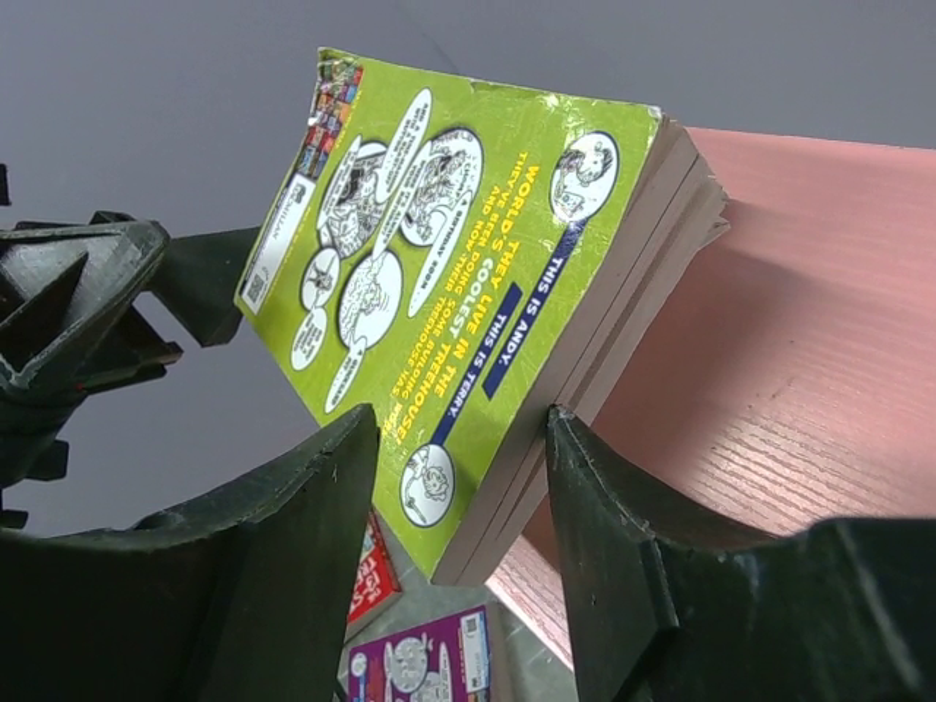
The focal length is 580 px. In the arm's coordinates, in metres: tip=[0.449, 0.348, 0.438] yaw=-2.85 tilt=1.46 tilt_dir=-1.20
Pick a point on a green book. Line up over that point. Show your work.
Green book: pixel (473, 247)
Going straight down, the gripper lands at: (472, 426)
Error right in the image ≈ 0.008 m
Error up in the image ≈ 0.051 m
Image right, in the arm's axes = (cos(yaw), sin(yaw)) = (cos(-2.85), sin(-2.85)) = (-0.958, -0.287)
Image up, in the arm's axes = (-sin(yaw), cos(yaw)) = (0.287, -0.958)
Move = error right * image right + error up * image up = 0.008 * (-0.958, -0.287) + 0.051 * (0.287, -0.958) = (0.007, -0.051) m
Goal = tip + move = (0.449, 0.348) + (0.007, -0.051) = (0.456, 0.297) m
Distance to move = sqrt(0.007^2 + (-0.051)^2) = 0.051 m
Already lined up (within 0.02 m)? 0.051 >= 0.02, so no
